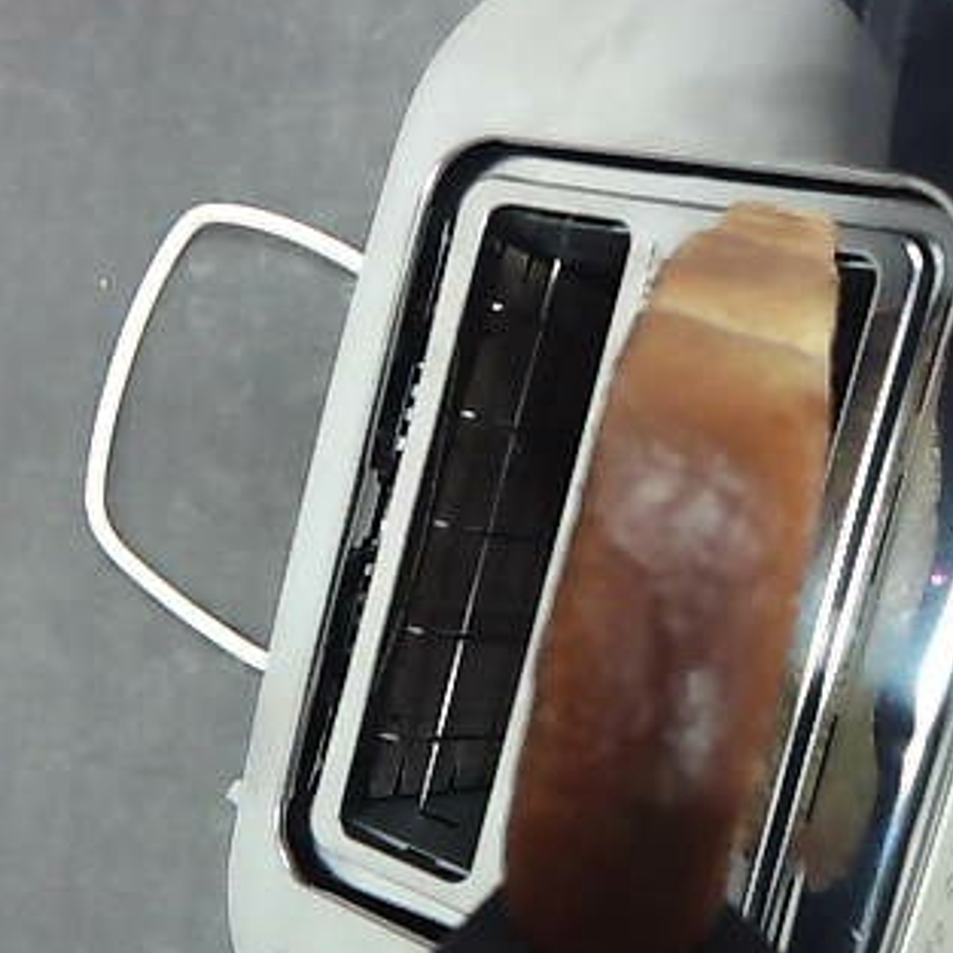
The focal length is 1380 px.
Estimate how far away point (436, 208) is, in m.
0.30
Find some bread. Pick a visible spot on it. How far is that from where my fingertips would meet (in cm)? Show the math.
Where the fingertips would meet: at (603, 881), depth: about 13.3 cm
Bread: at (674, 604), depth: about 9.2 cm
Forward = object depth - fingertip depth = 9.2 - 13.3 = -4.1 cm
Right of the fingertips: about 0.5 cm
Down from the fingertips: about -2.7 cm
Total distance = sqrt(forward^2 + right^2 + down^2) = sqrt((-4.1)^2 + 0.5^2 + (-2.7)^2) = 4.9 cm
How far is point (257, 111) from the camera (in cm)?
57.0
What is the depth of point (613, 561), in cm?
9.3
